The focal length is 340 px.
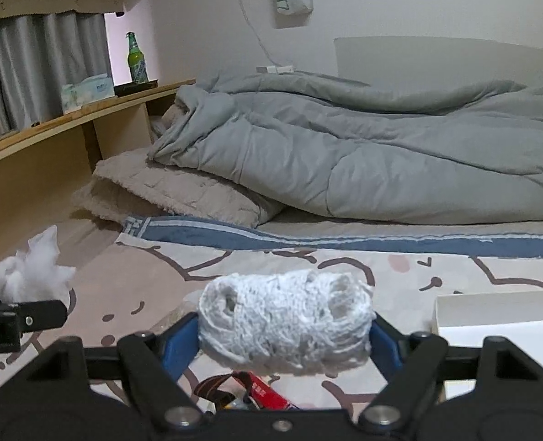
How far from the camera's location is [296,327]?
11.2cm

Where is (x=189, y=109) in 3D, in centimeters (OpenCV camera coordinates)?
(-18.7, -25.2, 72.9)

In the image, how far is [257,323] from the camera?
0.376ft

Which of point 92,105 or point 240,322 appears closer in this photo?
point 240,322

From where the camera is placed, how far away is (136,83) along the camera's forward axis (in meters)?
1.127

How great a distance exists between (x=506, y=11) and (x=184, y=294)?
1.349 meters

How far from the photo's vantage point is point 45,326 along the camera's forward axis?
15.6 centimetres

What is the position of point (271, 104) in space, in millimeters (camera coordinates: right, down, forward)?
(-2, -311, 876)

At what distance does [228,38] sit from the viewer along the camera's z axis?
1.184 metres

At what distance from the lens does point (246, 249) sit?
0.648 m

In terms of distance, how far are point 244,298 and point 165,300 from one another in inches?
18.36

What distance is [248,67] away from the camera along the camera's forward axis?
1217 mm

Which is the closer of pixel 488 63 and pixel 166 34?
pixel 488 63

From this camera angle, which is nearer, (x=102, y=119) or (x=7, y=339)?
(x=7, y=339)

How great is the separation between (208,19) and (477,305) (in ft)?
4.301

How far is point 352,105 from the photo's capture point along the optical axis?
36.11 inches

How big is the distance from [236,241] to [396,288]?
324 mm
